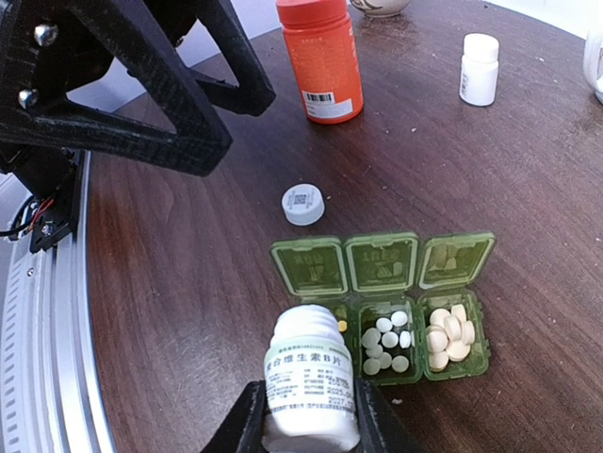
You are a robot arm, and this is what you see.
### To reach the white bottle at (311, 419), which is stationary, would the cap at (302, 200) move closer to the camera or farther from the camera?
closer

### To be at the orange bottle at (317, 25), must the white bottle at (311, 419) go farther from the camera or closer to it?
farther

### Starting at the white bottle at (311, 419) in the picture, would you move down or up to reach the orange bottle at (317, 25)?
up

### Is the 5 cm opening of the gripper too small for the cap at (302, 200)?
no

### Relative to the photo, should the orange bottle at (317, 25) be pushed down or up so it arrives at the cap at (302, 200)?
down

